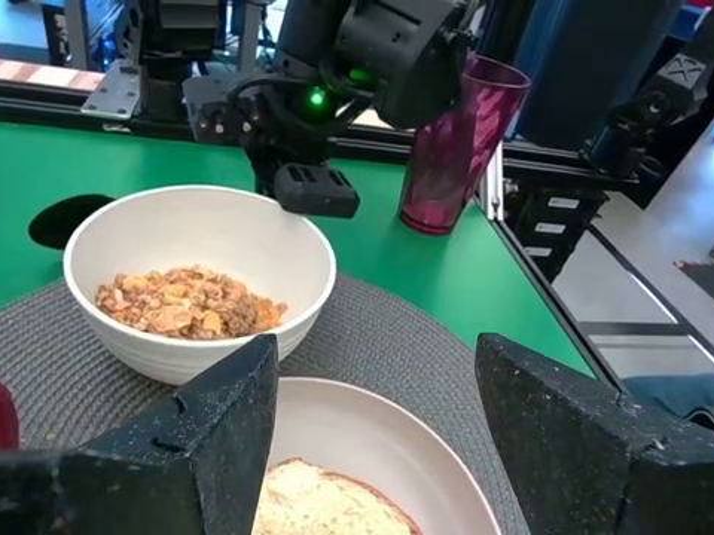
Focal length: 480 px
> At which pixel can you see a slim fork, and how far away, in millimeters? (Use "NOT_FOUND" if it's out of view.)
NOT_FOUND
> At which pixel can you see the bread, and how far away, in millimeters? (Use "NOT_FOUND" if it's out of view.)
(323, 503), 229 millimeters
